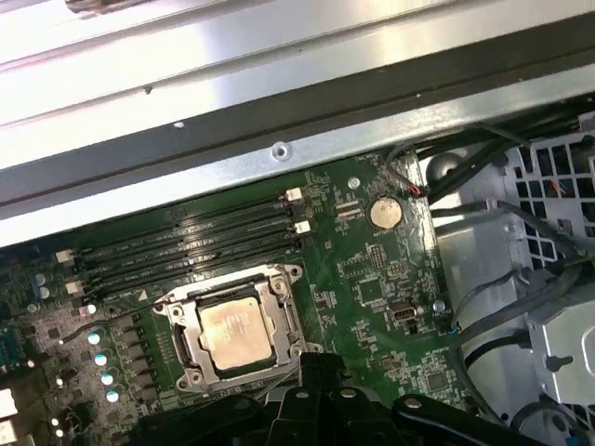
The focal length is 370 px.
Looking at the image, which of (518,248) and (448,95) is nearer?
(448,95)

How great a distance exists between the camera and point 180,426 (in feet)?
0.322

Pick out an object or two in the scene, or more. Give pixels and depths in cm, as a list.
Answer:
- single socket (280,311): 24.4 cm

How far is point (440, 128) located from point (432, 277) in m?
0.177

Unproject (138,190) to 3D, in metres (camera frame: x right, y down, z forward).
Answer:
(-0.040, -0.010, 0.093)

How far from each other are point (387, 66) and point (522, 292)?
0.241m

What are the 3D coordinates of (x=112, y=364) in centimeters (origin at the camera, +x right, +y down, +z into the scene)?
(-12.7, 9.4, 25.3)

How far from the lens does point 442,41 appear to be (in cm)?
25.7

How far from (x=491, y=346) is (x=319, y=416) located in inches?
8.14

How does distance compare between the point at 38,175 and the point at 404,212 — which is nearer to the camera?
the point at 38,175

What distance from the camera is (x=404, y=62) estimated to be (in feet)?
0.292

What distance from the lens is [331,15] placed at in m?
0.256

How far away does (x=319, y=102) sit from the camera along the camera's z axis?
0.090 meters

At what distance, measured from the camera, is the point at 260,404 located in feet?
0.364

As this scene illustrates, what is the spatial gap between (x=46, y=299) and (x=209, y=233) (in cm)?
12.2

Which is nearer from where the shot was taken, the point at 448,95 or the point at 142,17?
the point at 448,95

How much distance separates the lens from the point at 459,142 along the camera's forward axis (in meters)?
0.256

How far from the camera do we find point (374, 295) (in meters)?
0.250
